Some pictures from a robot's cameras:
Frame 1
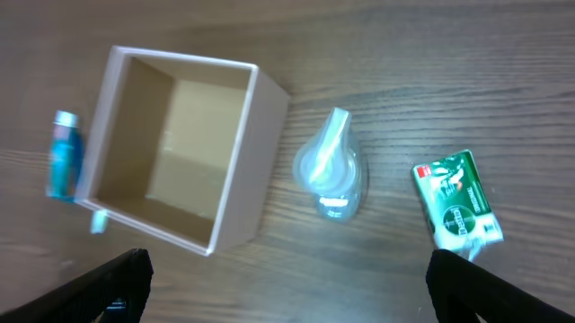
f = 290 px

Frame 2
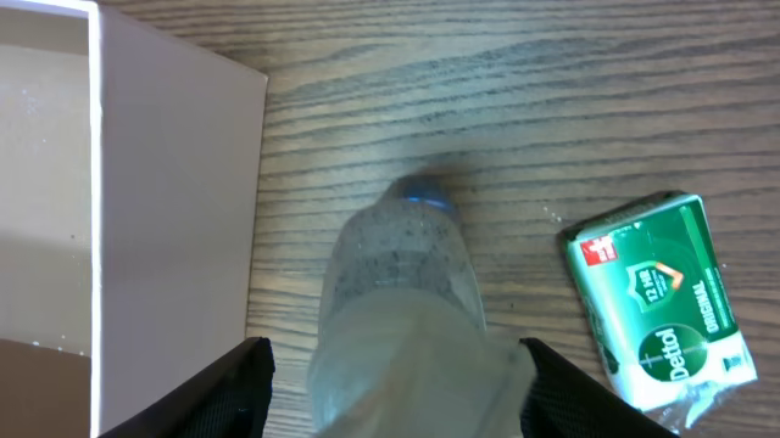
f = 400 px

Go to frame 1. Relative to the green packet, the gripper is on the left.
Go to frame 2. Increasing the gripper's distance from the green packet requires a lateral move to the left.
